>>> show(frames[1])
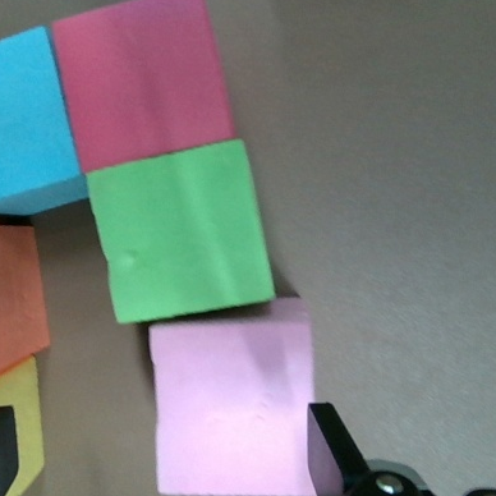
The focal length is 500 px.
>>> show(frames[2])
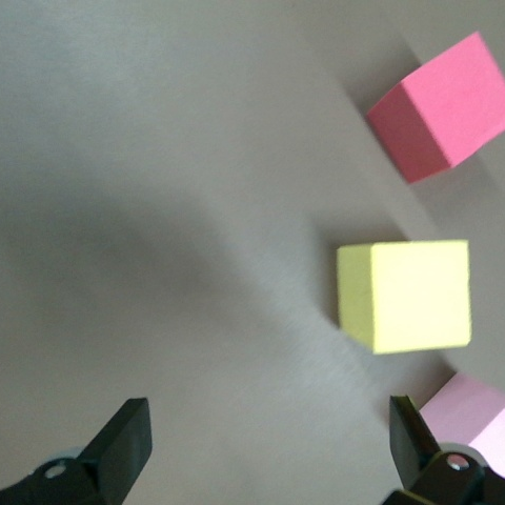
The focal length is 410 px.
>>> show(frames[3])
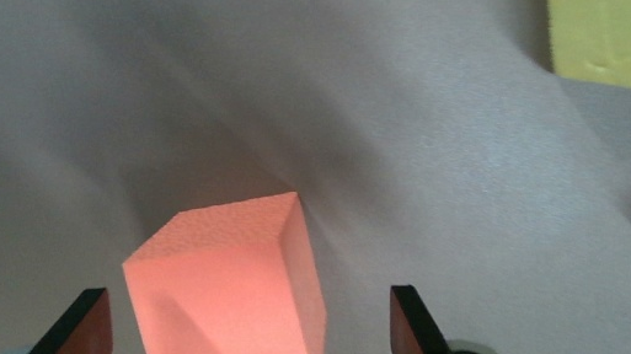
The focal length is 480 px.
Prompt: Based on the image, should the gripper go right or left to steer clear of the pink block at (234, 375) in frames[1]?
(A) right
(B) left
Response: B

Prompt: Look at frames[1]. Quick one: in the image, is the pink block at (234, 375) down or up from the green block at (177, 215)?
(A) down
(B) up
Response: A

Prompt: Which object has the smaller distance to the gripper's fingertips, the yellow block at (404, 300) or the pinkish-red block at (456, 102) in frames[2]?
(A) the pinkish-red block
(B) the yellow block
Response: B

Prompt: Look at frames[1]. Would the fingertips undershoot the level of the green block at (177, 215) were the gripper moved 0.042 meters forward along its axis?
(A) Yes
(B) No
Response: B

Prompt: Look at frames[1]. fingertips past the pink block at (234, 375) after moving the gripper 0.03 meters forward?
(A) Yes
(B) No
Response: A

